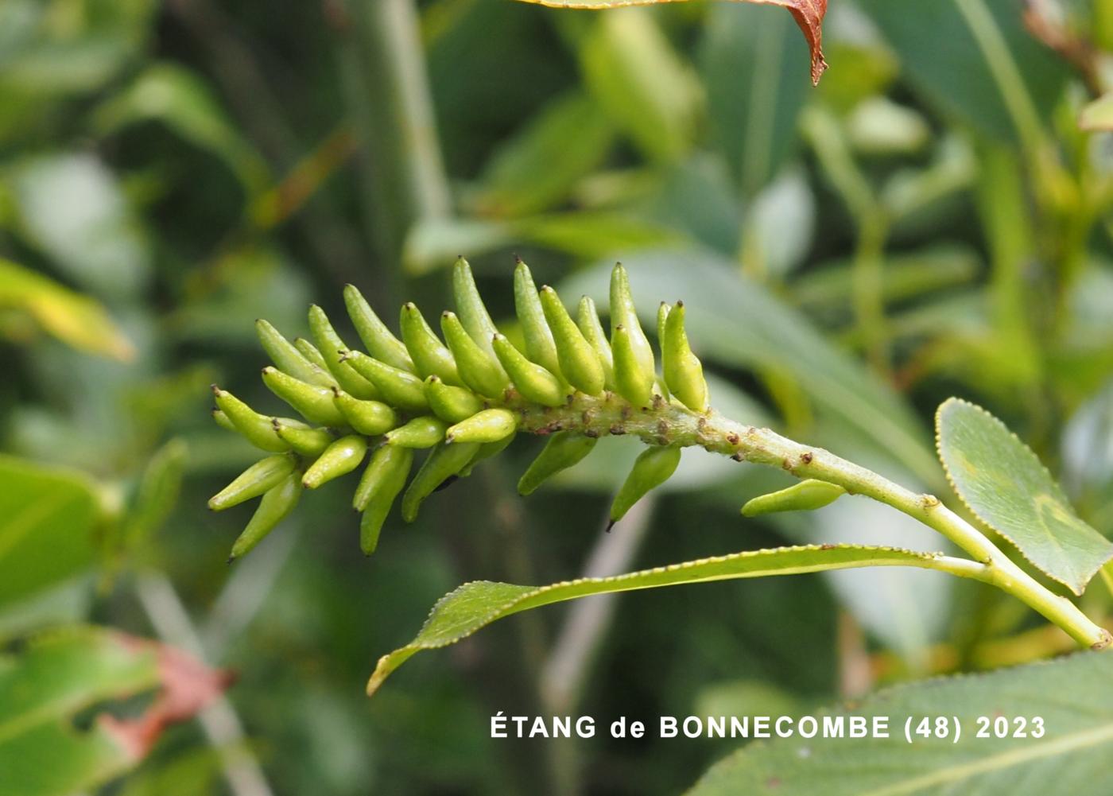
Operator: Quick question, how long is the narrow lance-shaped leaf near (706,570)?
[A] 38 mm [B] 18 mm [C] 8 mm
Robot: [A] 38 mm
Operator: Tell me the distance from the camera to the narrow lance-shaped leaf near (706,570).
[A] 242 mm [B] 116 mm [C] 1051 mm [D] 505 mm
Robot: [B] 116 mm
